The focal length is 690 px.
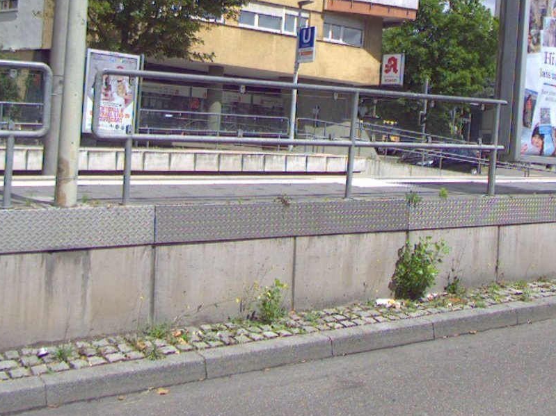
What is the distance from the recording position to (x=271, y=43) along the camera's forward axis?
1227 inches

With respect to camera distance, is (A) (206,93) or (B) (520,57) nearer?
(B) (520,57)

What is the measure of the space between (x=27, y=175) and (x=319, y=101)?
29248 millimetres

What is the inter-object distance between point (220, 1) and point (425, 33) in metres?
21.6

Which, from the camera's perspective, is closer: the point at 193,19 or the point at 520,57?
the point at 520,57

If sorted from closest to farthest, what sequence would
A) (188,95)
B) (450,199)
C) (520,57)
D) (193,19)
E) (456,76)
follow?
(450,199), (520,57), (193,19), (188,95), (456,76)

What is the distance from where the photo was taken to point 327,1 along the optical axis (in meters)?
32.3

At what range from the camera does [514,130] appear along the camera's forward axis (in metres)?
6.88

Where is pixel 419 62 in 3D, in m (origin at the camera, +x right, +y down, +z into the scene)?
(8.36, -8.34, 40.74)

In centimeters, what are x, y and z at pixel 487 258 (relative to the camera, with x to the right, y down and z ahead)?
(198, 44, 673)

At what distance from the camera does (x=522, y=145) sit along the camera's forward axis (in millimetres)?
7005

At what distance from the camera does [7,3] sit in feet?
97.9

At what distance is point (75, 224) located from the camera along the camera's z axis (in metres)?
4.36

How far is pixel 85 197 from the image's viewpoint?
15.1 feet

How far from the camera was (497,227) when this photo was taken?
22.3 feet

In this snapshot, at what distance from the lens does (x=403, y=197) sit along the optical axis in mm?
6041

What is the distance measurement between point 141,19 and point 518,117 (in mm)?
23340

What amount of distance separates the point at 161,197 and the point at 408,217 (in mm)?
2270

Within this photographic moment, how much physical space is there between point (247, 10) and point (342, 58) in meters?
5.54

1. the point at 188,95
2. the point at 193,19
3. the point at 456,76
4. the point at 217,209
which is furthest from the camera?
the point at 456,76

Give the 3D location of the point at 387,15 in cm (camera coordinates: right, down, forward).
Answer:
(558, -951, 3485)

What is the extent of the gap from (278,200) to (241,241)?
434 millimetres

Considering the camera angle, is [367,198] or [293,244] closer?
[293,244]
